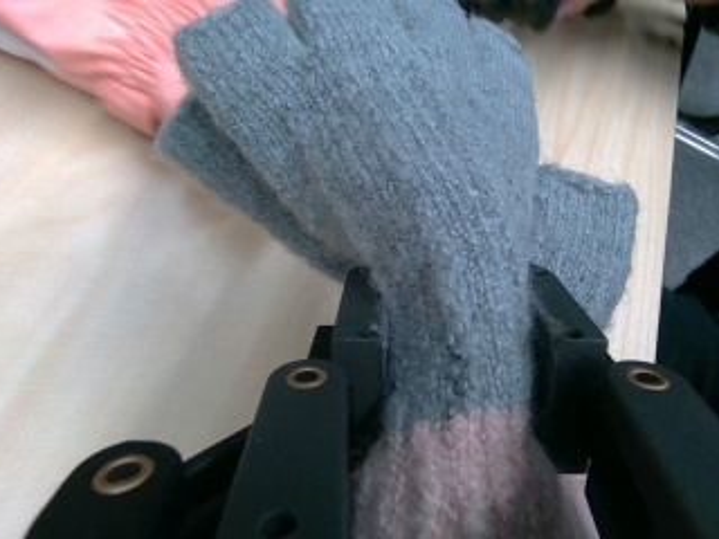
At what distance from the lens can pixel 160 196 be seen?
0.649 feet

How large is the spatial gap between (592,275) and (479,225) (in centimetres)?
5.6

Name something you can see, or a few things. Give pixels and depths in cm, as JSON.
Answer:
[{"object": "grey knitted glove", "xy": [434, 214], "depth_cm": 8.8}]

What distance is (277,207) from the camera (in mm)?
108

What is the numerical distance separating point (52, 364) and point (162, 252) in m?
0.051

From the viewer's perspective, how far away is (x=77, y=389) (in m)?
0.168

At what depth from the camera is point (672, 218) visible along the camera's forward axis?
1073 mm

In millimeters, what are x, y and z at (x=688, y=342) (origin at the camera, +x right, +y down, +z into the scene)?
(221, 49, 307)

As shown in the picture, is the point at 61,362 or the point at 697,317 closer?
the point at 61,362

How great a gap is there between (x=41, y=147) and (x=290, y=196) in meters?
0.150

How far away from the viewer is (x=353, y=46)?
0.100 meters

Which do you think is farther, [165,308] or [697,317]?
[697,317]

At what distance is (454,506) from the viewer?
78 millimetres

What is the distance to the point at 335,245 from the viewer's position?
0.102 meters

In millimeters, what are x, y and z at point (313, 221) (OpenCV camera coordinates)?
(-9, -10, 99)

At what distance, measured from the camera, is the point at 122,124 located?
0.206 m

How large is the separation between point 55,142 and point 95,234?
0.043m

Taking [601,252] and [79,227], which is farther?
[79,227]
